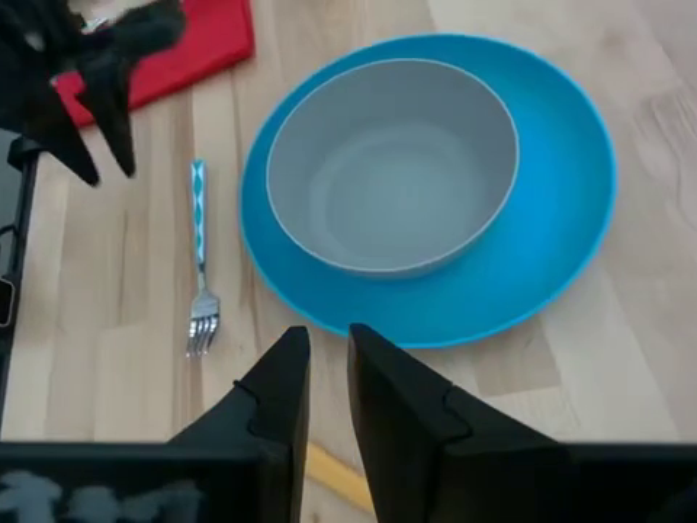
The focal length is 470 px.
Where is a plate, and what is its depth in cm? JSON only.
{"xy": [447, 307], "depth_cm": 30.2}
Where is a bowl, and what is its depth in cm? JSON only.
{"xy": [392, 160], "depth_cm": 35.9}
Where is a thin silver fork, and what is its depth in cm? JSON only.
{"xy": [206, 304], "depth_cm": 36.6}
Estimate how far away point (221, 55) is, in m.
0.457
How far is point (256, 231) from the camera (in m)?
0.348
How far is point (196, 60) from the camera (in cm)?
46.7
